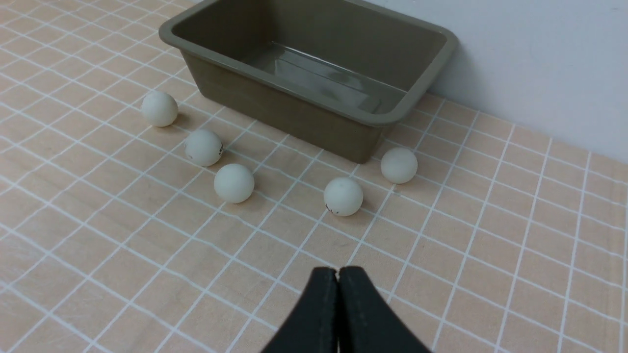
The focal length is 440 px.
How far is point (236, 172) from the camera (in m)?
0.439
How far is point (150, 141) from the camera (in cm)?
51.2
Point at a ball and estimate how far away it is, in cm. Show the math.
Position in the image: (343, 196)
Edges: (323, 197), (362, 197)
Size in the image = 362 - 323 = 39 px
Actual size: about 3.9 cm
Distance from the camera = focal length * actual size / size in the image = 440 * 3.9 / 39 = 44.0 cm
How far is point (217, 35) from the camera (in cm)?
58.6
